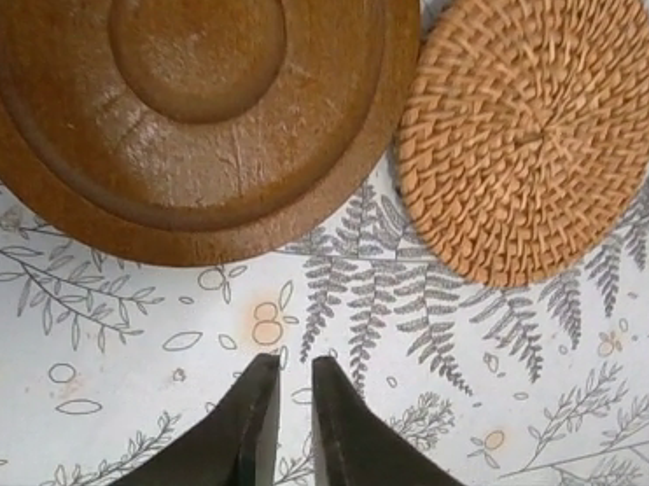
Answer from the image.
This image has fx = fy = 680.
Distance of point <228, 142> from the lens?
Its depth is about 0.162 meters.

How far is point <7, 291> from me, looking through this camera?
That's 0.159 meters.

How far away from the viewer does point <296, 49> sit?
I'd estimate 0.163 meters.

